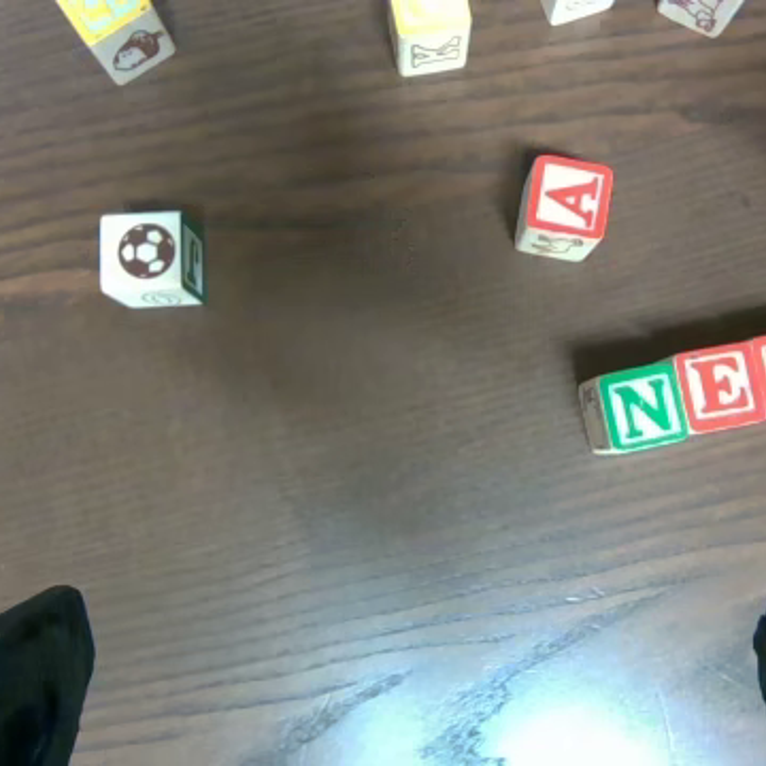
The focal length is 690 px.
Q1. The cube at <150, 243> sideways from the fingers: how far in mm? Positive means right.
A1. -99

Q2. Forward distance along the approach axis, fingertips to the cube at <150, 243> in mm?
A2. 181

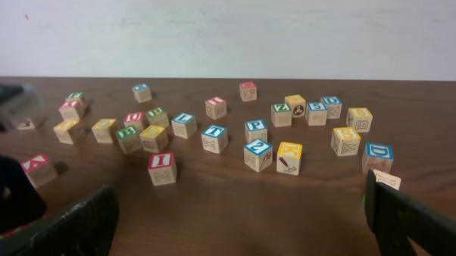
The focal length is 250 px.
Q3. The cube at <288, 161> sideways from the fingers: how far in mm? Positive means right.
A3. 63

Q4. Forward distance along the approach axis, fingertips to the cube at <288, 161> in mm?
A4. 200

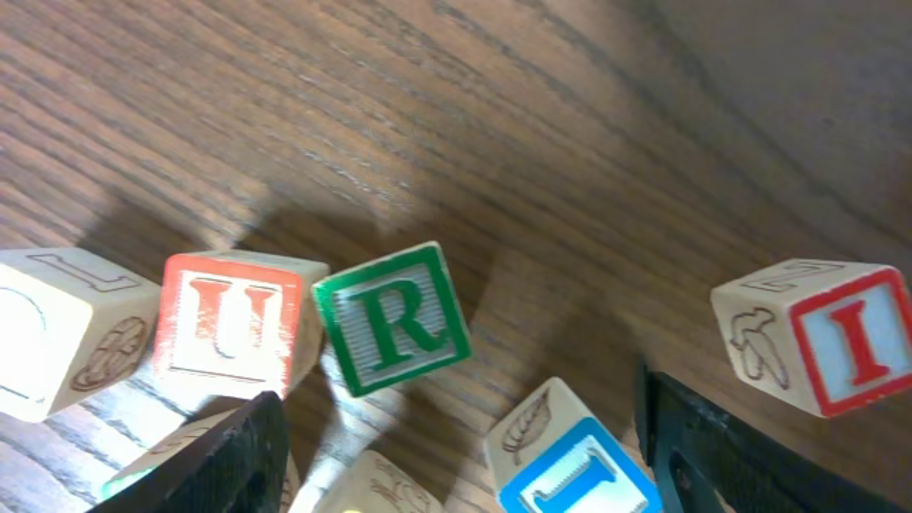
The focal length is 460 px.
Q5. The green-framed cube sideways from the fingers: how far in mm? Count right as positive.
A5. -14

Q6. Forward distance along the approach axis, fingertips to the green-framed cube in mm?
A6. 19

